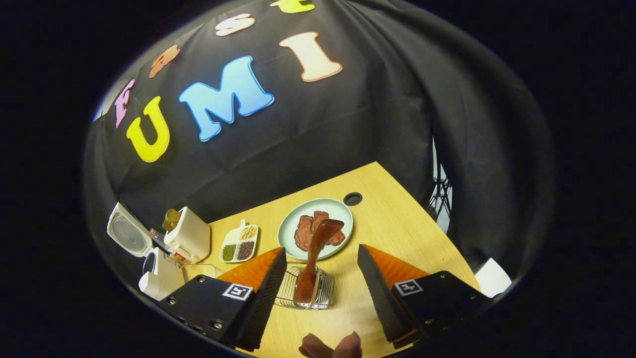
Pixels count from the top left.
**Question:** Tell me how far into the scene the point at (x=368, y=188) sits, measured from the camera.
A: 18.9 inches B: 10.9 inches
**Answer:** A

**Question:** Tell me how far into the scene the wooden spoon near (x=312, y=258) sits, measured from the camera.
A: 8.1 inches B: 15.8 inches
**Answer:** A

**Question:** Tell me how far into the scene the point at (x=366, y=117) sits, measured from the camera.
A: 42.2 inches B: 21.5 inches
**Answer:** B

**Question:** Tell me how far into the scene the point at (x=224, y=226) sits, measured from the camera.
A: 22.5 inches B: 36.0 inches C: 57.7 inches D: 92.4 inches
**Answer:** A

